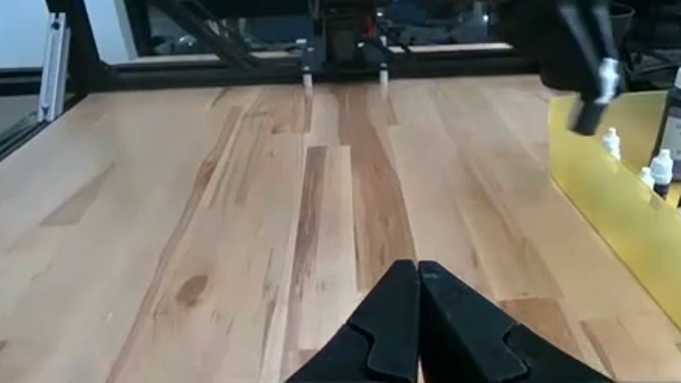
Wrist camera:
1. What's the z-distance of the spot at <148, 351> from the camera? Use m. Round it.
About 0.30 metres.
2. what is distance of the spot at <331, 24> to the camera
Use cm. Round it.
About 70 centimetres.
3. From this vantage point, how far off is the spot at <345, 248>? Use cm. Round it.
About 38 centimetres.
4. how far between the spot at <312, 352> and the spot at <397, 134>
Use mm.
About 321 millimetres.
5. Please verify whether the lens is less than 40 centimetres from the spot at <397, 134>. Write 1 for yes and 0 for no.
0
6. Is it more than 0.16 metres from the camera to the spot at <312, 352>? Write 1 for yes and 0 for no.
1
